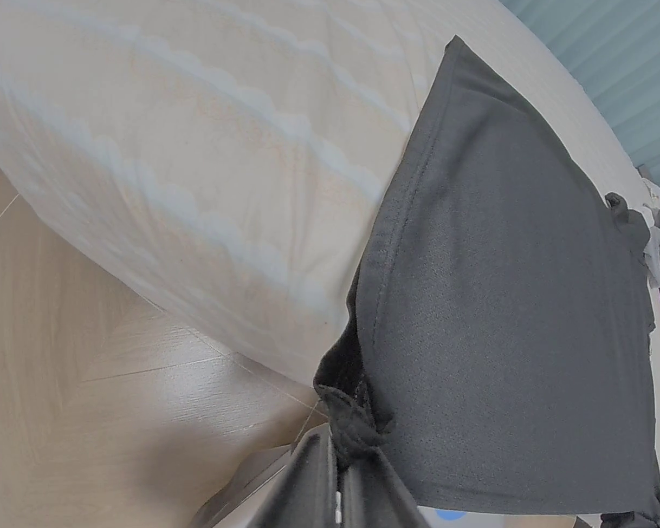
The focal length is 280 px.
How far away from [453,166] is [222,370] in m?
0.49

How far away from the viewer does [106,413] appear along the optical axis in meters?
0.39

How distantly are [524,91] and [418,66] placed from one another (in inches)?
10.76

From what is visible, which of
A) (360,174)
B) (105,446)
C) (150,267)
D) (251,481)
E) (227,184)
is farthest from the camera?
(105,446)

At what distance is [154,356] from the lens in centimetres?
45.0

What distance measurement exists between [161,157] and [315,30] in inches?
6.86

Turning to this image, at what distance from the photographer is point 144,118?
13.4 centimetres

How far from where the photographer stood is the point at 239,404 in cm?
47.7

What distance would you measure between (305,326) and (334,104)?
5.81 inches

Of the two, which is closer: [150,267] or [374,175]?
[374,175]

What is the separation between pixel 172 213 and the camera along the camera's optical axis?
142mm

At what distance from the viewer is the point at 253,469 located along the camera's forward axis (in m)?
0.35

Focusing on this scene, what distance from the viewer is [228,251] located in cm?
14.5

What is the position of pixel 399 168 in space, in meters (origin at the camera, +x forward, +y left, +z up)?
(0.179, -0.045, 0.064)

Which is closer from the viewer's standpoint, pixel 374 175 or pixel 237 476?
pixel 374 175

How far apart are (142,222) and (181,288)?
2.61 inches

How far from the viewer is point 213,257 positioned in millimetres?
149

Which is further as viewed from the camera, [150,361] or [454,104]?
[150,361]

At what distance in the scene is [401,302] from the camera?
0.16m

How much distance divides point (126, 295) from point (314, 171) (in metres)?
0.50

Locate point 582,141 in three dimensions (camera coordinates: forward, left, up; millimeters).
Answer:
(434, -518, 269)

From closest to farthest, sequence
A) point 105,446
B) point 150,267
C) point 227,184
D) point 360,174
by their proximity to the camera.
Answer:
point 227,184, point 360,174, point 150,267, point 105,446

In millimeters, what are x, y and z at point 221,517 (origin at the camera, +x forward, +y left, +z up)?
(248, 135, -304)
